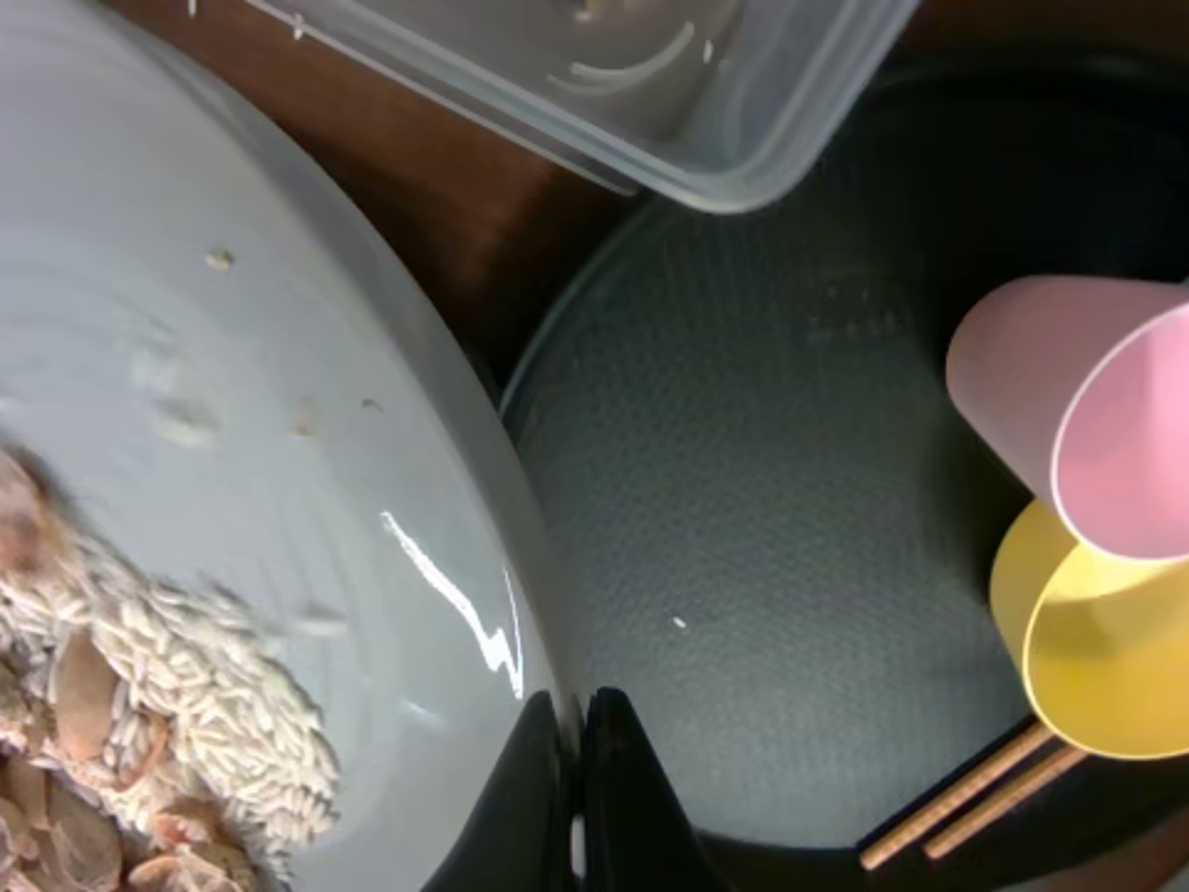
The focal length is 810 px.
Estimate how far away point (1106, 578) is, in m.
0.328
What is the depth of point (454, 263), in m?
0.269
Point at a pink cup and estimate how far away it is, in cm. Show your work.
Location: (1143, 387)
Endpoints: (1125, 555), (1152, 284)
Span in the image = √((1152 − 1125)² + (555 − 284)²) = 272 px
True span ≈ 7.6 cm
Depth = focal length × true span ÷ span in the image = 810 × 7.6 ÷ 272 = 22.6 cm
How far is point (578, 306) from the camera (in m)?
0.262
